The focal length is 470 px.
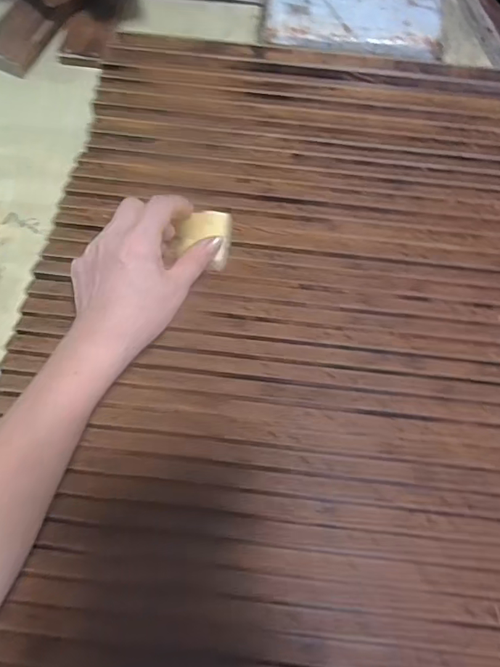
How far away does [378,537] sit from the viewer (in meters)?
0.39

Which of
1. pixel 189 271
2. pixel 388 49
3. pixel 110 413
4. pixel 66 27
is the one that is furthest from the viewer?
pixel 66 27

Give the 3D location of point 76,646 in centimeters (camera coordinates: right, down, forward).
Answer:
(-13.3, 23.8, 40.5)

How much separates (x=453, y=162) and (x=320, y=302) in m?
0.21

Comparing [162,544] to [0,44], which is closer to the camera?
[162,544]

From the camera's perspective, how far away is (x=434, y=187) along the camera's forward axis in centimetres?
44.9

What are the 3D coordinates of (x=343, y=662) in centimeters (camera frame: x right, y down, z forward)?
(7.1, 24.0, 38.1)

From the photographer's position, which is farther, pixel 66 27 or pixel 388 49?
pixel 66 27

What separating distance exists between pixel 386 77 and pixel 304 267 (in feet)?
0.82

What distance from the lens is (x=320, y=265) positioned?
0.43 m

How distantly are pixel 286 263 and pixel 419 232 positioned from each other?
0.14 meters

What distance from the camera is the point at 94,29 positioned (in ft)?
1.80

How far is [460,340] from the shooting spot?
1.384ft

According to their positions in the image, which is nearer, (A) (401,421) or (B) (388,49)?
(A) (401,421)

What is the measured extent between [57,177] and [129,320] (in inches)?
11.34

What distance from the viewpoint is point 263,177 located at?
453mm

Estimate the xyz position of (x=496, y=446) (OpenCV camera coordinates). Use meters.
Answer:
(0.209, 0.091, 0.401)

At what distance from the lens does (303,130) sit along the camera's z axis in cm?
46.6

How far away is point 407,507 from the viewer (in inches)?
15.49

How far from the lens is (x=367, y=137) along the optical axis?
0.46 meters

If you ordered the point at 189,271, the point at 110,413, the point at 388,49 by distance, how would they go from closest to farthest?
1. the point at 189,271
2. the point at 110,413
3. the point at 388,49

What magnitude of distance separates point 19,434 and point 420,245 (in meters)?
0.37

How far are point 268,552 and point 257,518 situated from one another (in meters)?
0.03
